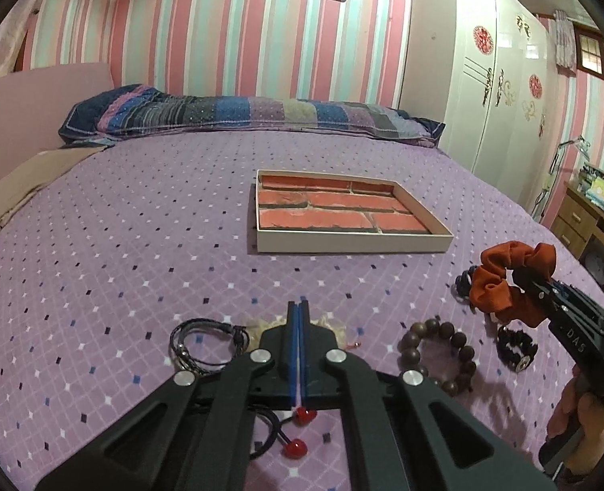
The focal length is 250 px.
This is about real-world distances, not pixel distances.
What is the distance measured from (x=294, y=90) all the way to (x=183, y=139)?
1038 millimetres

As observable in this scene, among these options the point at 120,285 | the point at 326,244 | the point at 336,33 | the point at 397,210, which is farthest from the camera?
the point at 336,33

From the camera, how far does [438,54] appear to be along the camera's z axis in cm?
105.3

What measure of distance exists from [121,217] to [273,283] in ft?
1.043

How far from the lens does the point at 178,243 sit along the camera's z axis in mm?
321

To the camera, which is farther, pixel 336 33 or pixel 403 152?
pixel 336 33

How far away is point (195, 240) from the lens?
0.332 meters

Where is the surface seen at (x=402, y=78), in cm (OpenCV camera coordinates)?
(81.5, -132.3, 151.7)

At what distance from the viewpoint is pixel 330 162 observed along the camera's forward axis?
27.84 inches

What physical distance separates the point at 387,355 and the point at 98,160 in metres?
1.011

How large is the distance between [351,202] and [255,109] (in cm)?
83.1

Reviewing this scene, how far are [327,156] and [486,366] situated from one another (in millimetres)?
706

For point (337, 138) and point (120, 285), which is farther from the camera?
point (337, 138)

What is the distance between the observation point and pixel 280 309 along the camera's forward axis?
0.822 ft

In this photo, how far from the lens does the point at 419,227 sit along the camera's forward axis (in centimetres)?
45.0

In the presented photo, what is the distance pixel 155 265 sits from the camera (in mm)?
277

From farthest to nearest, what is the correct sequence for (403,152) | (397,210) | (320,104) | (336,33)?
(336,33) → (320,104) → (403,152) → (397,210)

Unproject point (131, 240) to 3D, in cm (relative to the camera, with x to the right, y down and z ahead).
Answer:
(-25.8, -0.7, 31.0)

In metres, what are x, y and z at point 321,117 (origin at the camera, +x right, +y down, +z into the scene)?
(0.098, -0.630, 1.096)

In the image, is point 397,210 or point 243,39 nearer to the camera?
point 397,210

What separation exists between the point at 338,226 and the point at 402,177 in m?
0.412

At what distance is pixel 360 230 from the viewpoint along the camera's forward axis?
40.9 cm

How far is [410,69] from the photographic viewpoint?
55.09 inches
